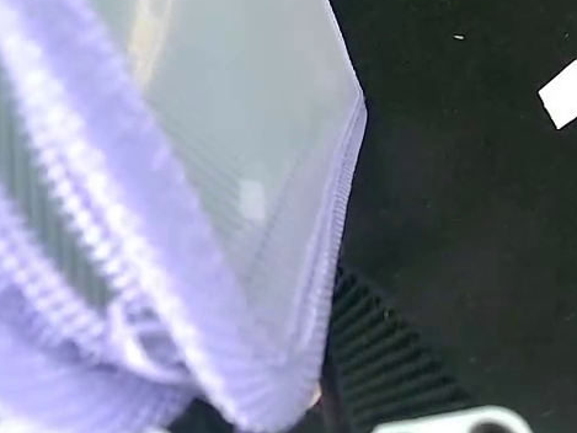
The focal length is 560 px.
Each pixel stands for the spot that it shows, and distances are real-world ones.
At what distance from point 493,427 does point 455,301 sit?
20.8 cm

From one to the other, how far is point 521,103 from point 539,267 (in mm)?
81

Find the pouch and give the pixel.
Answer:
(214, 78)

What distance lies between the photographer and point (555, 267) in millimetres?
271

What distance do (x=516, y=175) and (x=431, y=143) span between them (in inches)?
1.74

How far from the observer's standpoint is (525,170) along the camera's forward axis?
25.8 cm

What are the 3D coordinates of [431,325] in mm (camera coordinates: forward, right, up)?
(280, 71, -54)

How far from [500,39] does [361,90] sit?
6.6 centimetres

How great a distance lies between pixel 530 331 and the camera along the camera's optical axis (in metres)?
0.280

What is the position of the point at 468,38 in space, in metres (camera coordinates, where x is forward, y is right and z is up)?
(0.240, 0.080, 0.079)

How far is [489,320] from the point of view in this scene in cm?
27.8

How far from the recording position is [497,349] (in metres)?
0.283

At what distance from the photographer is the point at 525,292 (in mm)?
274

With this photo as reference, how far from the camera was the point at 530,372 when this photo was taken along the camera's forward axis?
28.6 centimetres

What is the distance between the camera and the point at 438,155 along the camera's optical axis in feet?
0.837
